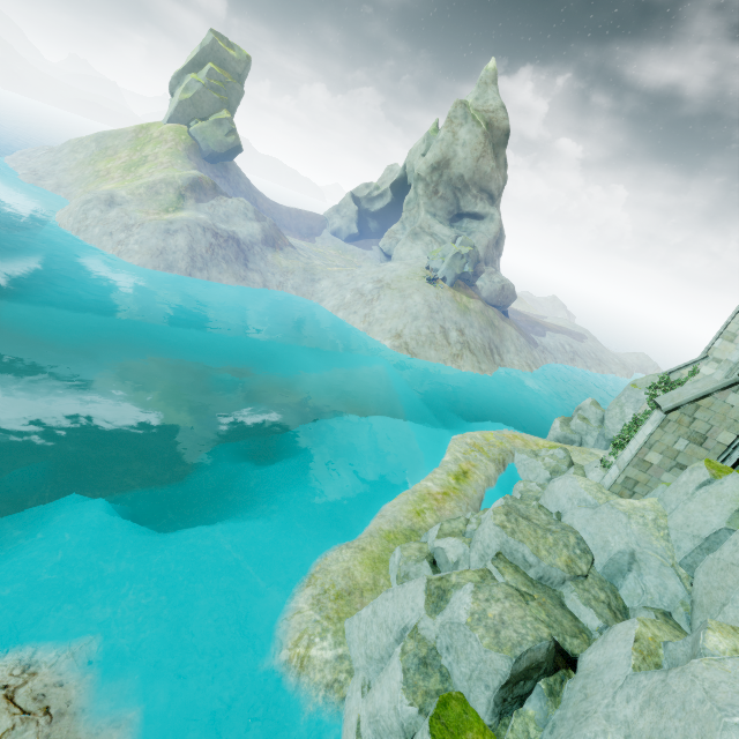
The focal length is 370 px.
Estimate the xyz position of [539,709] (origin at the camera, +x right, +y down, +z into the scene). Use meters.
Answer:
(3.66, 7.30, 7.94)

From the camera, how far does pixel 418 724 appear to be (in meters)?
7.75

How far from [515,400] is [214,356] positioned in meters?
30.6

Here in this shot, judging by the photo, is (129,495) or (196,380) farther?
(196,380)

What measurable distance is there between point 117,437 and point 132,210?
24.4 meters

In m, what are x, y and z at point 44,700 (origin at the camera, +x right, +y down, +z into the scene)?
(-7.02, 7.14, 7.98)

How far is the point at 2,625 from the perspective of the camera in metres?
9.30

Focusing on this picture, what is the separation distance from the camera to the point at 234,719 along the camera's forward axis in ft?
30.6

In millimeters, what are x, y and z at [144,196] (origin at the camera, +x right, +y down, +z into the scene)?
(-23781, -18279, 39125)

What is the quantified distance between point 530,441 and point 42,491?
95.0 feet

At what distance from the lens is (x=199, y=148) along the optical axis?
53.2m

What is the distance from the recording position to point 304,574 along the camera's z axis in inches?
509

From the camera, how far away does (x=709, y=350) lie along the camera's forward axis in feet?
55.8

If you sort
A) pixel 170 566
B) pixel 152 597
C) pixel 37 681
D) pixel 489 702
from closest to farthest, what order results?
pixel 489 702, pixel 37 681, pixel 152 597, pixel 170 566

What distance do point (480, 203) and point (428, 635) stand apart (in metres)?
53.1

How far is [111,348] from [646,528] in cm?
3427

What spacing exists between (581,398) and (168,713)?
52.5 meters

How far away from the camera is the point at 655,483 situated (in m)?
13.0

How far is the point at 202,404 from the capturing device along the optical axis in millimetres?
27422

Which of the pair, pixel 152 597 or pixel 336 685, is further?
pixel 152 597

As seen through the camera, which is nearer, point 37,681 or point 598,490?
point 37,681

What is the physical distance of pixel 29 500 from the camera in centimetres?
1650

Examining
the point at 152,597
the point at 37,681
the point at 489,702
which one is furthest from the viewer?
the point at 152,597
